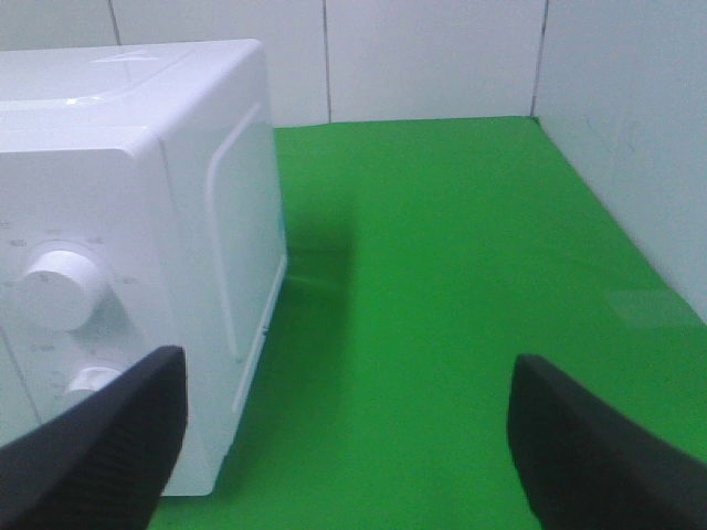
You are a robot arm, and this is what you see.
To get the microwave near [144, 226] out of the picture by the longest sideways route, do I slide it right or left? right
If the camera pans steadily, which direction, right or left, makes the microwave near [144, 226] drop out of view soonest? right
